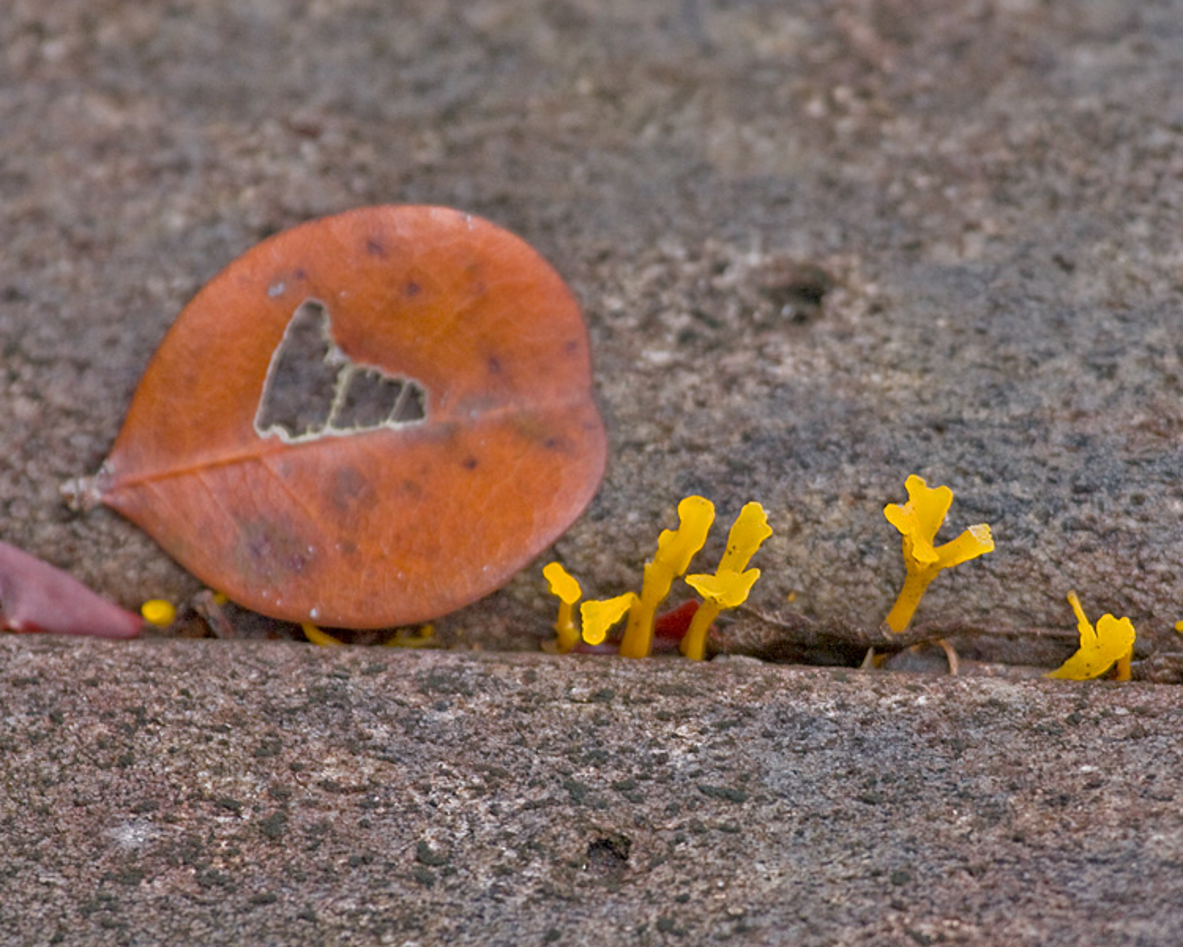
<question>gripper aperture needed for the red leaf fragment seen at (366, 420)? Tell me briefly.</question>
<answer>About 3.1cm.</answer>
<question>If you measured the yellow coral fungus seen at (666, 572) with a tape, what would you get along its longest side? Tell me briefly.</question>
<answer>around 1.2cm</answer>
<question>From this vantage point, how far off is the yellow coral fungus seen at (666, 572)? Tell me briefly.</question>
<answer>Around 11.6cm.</answer>
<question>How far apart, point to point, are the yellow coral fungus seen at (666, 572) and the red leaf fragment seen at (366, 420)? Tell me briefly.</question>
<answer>I get 2.9cm.</answer>
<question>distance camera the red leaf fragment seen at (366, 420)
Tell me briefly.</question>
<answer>Depth: 13.1cm.</answer>
